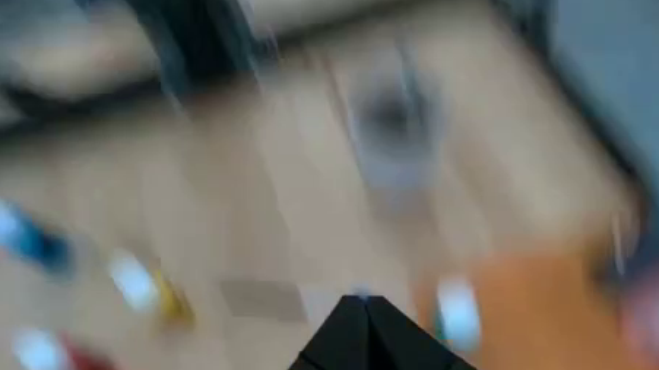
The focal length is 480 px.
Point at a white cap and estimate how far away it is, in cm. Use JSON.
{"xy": [459, 312], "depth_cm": 33.7}
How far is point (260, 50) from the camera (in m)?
0.597
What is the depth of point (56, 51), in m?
0.649
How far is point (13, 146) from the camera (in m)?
0.584
